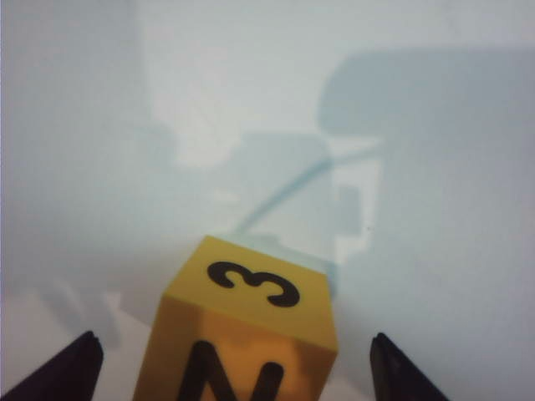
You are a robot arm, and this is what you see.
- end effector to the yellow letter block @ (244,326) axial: 0.6 cm
